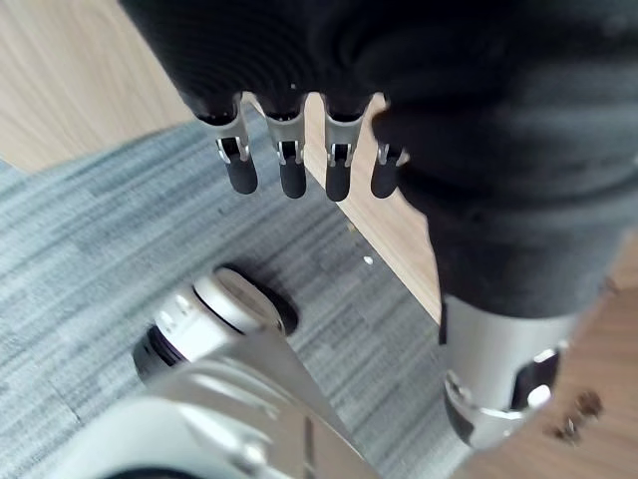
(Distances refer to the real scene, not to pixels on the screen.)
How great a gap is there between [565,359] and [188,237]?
0.78m

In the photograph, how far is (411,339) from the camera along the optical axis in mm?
636

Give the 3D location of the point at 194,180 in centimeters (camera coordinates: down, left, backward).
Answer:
(-13.9, 26.9, -61.1)

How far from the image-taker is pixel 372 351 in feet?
2.01

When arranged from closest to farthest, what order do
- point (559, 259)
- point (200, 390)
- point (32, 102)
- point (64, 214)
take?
point (559, 259) → point (200, 390) → point (32, 102) → point (64, 214)

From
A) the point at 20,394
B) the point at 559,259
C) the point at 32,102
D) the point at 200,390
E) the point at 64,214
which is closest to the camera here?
the point at 559,259

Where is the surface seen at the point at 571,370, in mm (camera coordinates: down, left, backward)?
(229, -458, -569)

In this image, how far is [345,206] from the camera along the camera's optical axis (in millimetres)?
644

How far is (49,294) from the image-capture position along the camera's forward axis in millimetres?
517

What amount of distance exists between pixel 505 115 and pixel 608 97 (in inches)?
0.42

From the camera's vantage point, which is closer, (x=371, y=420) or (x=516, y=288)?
(x=516, y=288)

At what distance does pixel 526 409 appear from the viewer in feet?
0.20

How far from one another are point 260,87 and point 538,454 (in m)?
0.68

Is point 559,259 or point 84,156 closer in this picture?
point 559,259

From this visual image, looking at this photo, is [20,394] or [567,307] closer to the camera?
[567,307]

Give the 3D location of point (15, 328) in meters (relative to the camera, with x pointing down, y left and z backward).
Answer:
(0.132, 0.518, -0.496)

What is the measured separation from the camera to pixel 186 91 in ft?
0.28

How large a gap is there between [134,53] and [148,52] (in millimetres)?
19

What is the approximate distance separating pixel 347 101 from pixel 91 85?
493 millimetres

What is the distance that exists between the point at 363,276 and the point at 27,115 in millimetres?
593

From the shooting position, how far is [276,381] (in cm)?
23.4

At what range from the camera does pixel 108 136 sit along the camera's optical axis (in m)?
0.52

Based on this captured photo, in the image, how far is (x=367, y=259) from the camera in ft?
2.14
